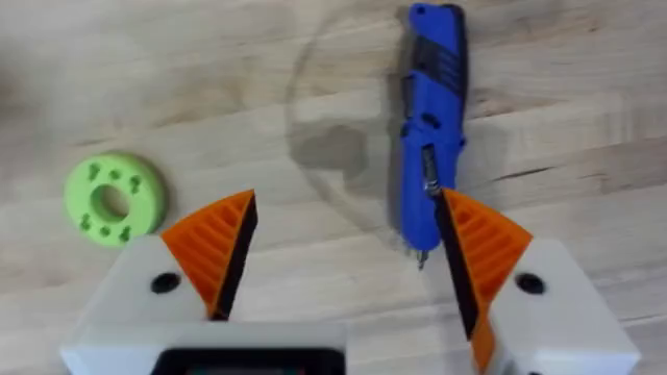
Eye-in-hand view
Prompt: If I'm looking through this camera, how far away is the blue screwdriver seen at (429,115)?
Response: Somewhere near 30.2cm.

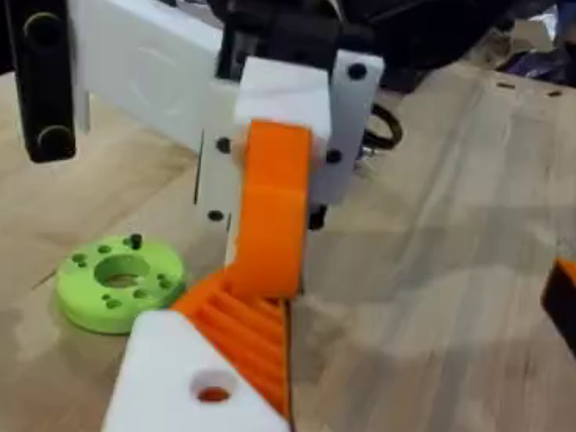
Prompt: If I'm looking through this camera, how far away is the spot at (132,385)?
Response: Somewhere near 12.8cm.

